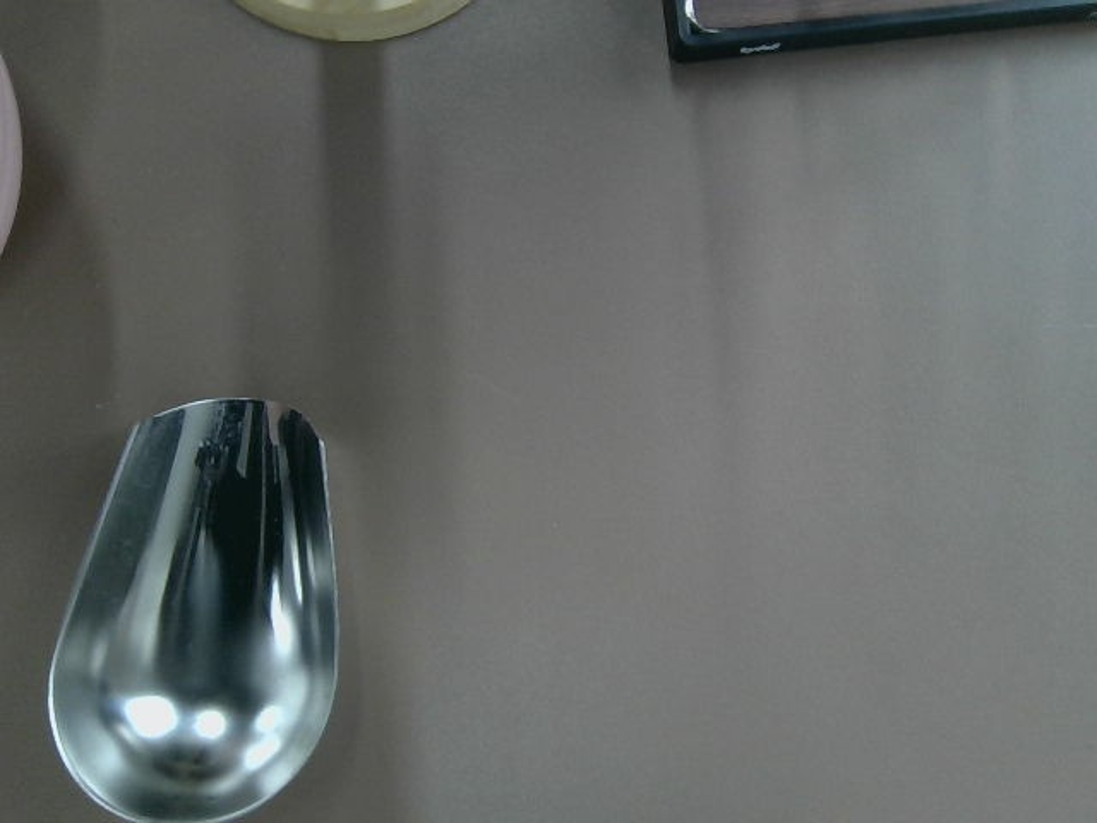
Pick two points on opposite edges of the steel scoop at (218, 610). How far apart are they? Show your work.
Physical span ≈ 9.1 cm
Edge pixels: (65, 610), (336, 610)
Span in the image = 336 - 65 = 271 px
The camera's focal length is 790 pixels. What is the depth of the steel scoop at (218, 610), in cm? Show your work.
Distance = focal length · physical span / span in the image = 790 · 9.1 / 271 = 26.5 cm
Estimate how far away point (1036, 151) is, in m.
0.324
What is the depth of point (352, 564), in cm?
31.2
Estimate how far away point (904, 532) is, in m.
0.323
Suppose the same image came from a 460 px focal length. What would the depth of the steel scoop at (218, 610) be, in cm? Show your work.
Distance = focal length · physical span / span in the image = 460 · 9.1 / 271 = 15.4 cm
